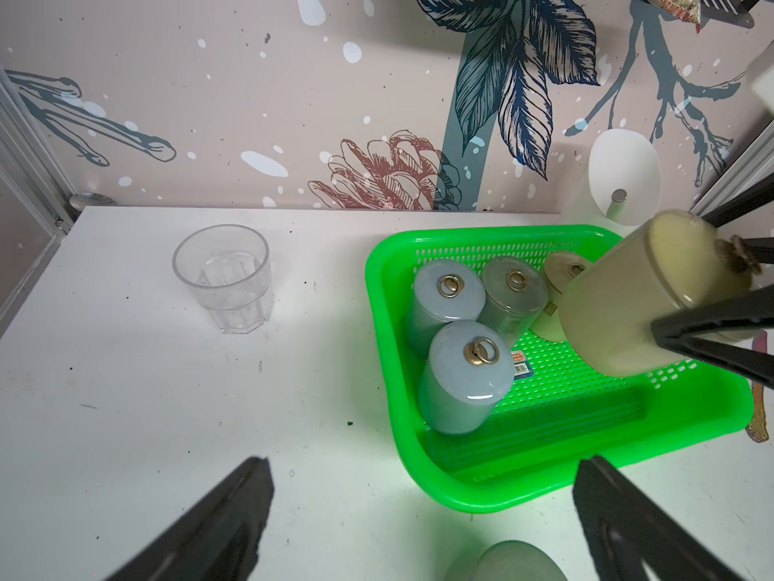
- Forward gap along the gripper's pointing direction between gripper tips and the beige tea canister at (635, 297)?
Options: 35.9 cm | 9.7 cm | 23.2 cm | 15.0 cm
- 9.7 cm
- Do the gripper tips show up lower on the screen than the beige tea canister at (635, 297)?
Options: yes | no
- yes
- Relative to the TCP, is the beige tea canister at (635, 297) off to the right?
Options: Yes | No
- Yes
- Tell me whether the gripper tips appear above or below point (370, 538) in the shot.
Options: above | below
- above
